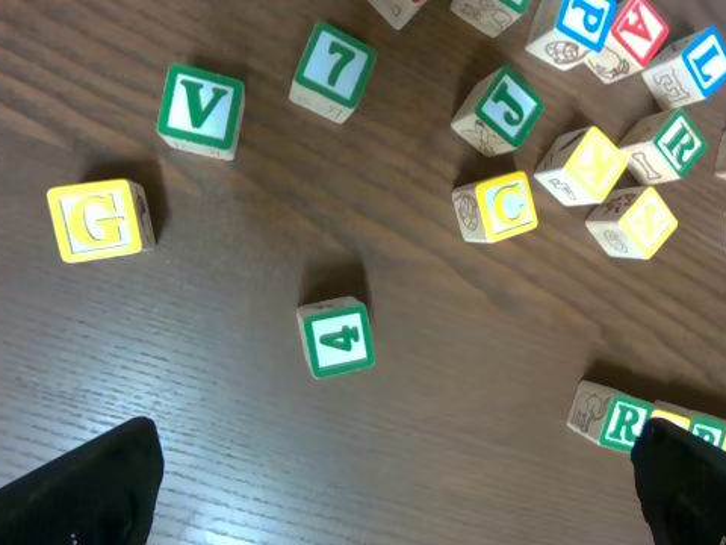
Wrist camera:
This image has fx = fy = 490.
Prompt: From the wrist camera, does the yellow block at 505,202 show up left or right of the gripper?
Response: The answer is right.

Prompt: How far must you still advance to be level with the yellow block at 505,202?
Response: About 167 mm, forward only.

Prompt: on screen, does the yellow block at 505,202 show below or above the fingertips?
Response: The yellow block at 505,202 appears above the fingertips in the shot.

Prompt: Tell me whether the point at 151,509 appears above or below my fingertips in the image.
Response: The point at 151,509 appears below the fingertips in the image.

